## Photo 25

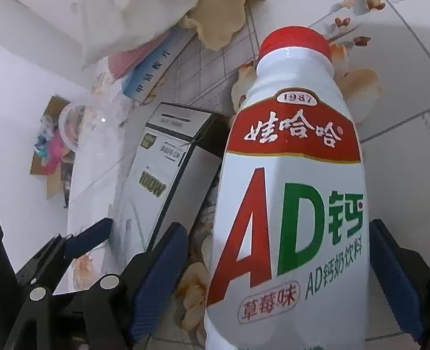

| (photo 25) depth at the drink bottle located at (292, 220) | 7.6 centimeters. |
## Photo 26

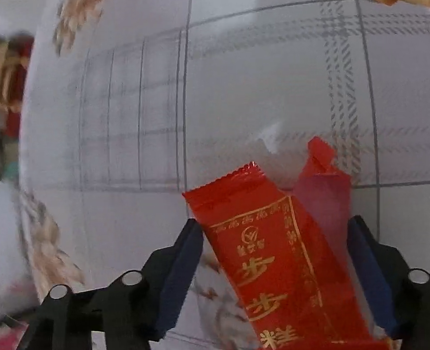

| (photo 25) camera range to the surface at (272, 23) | 19.0 centimeters. |
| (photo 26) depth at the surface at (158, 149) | 14.3 centimeters. |
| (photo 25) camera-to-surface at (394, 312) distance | 7.0 centimeters. |
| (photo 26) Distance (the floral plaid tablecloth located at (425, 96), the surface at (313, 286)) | 9.3 centimeters. |
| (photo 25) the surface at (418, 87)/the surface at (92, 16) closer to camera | The surface at (418, 87). |
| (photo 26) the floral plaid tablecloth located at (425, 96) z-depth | 8.5 centimeters. |
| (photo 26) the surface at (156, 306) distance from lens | 7.3 centimeters. |
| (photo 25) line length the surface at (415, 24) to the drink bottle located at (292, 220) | 13.5 centimeters. |
